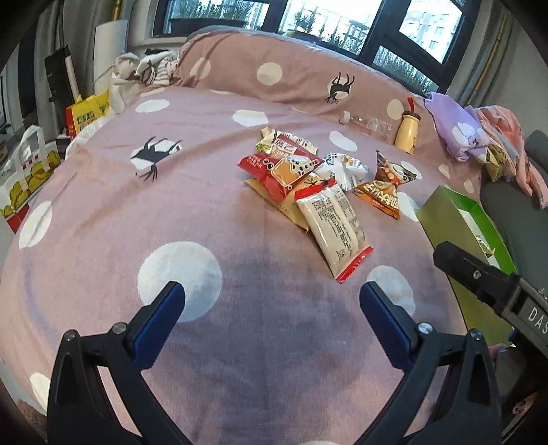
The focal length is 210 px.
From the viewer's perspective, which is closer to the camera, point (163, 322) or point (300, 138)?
point (163, 322)

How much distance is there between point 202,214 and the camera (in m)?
0.192

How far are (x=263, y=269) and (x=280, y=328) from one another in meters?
0.051

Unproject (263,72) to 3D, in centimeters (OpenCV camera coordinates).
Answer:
(-2.8, -40.4, 45.2)

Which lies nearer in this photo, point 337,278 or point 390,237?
point 337,278

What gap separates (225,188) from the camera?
222mm

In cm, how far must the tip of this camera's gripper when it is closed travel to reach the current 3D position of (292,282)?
4.6

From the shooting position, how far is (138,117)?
0.901 feet

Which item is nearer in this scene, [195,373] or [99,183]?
[195,373]

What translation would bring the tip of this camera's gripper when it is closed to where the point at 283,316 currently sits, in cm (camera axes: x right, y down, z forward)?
(0.7, 3.6, 1.9)

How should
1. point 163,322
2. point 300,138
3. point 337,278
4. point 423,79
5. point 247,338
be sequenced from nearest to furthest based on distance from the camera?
1. point 163,322
2. point 247,338
3. point 337,278
4. point 300,138
5. point 423,79

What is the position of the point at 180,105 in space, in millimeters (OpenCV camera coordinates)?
(-182, -230, 330)

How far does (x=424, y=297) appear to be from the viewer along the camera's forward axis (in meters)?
0.191

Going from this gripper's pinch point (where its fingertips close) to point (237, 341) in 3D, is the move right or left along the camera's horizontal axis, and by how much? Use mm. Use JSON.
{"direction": "left", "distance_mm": 25}

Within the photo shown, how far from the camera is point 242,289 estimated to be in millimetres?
156

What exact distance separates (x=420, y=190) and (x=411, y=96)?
41.2cm

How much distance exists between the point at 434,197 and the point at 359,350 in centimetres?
25.9

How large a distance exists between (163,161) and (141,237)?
10.0 cm

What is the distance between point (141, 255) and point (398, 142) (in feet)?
2.222

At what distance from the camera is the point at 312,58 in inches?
17.22

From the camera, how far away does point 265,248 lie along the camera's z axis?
188 millimetres

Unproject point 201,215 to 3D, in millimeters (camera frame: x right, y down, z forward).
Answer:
(-69, -9, 190)

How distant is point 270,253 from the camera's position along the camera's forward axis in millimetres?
185

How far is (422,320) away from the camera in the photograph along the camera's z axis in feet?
0.552

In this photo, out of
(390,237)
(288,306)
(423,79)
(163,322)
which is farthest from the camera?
(423,79)

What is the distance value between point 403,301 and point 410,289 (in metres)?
0.024

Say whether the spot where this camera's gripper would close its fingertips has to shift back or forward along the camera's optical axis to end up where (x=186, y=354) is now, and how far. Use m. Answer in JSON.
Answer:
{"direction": "back", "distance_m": 0.020}
